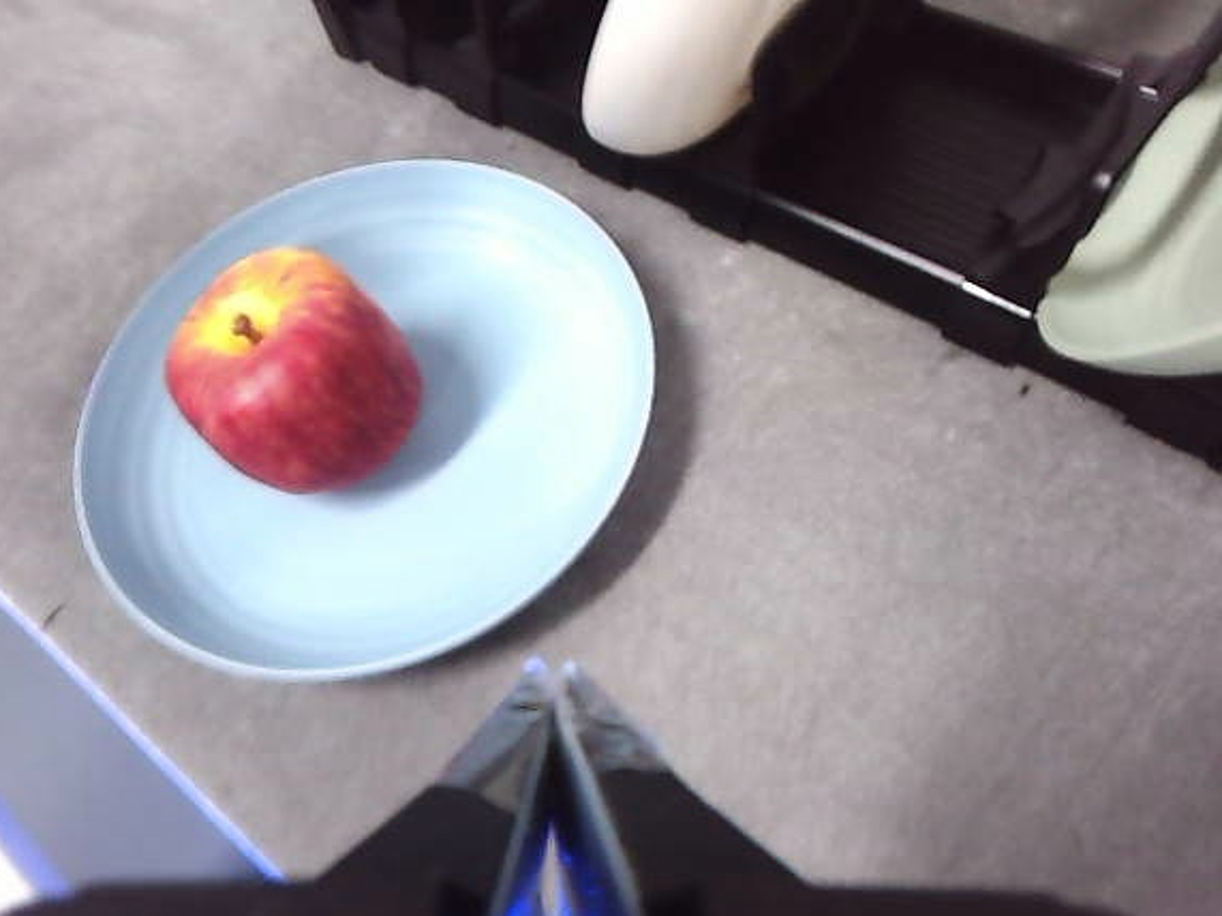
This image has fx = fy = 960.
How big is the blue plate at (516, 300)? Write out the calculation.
Real size ≈ 19.6 cm
Edge pixels: (92, 557), (635, 286)
Size in the image = √((635 - 92)² + (557 - 286)²) = 607 px
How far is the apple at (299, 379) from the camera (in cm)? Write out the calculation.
Real size ≈ 7.5 cm
Edge pixels: (208, 288), (384, 464)
Size in the image = √((384 - 208)² + (464 - 288)²) = 249 px
Depth = focal length · real size / size in the image = 960 · 7.5 / 249 = 28.9 cm
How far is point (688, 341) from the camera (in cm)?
33.4
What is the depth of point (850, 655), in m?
0.277
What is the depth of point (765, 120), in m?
0.310
